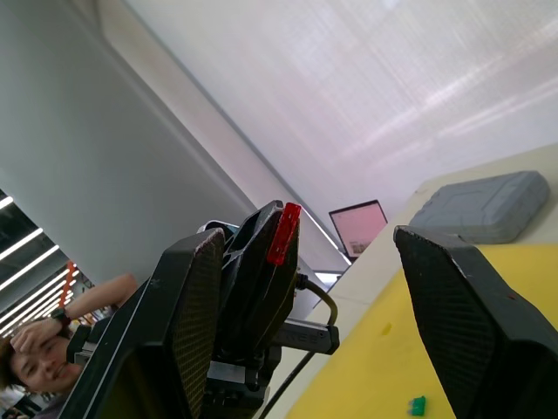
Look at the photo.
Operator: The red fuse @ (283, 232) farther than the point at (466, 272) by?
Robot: Approximately 5.4cm.
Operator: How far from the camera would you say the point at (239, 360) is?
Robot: Approximately 15.3cm.
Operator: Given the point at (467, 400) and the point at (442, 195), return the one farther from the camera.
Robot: The point at (442, 195).
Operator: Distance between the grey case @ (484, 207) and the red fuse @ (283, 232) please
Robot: Approximately 53.8cm.
